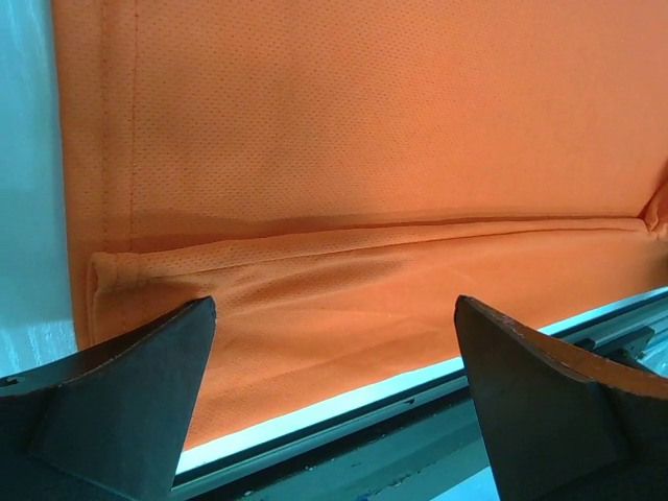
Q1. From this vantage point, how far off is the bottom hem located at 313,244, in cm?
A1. 16 centimetres

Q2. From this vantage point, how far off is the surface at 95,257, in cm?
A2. 12 centimetres

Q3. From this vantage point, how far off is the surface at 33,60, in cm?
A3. 9 centimetres

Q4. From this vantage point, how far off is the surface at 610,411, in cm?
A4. 6 centimetres

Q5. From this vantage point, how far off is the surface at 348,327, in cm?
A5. 19 centimetres

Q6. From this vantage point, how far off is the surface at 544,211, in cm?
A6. 23 centimetres

